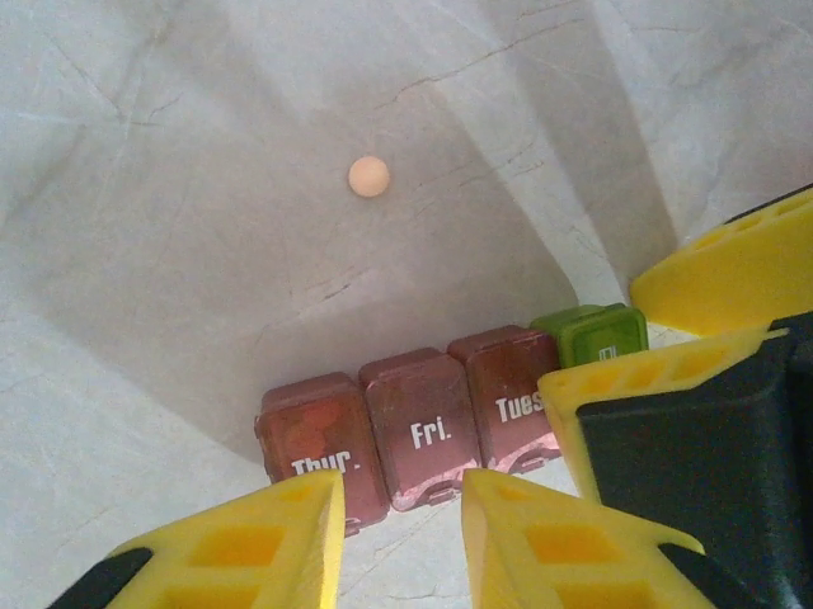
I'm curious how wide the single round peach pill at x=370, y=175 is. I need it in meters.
About 0.012 m.
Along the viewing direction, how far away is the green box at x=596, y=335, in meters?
The green box at x=596, y=335 sits about 0.143 m away.
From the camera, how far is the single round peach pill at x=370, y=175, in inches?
Somewhere near 5.5 in.
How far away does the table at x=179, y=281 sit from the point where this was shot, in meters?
That's 0.134 m.
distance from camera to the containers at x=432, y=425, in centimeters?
It's roughly 13.4 cm from the lens.
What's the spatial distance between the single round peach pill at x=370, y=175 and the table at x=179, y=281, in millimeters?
Somewhere around 60 mm.
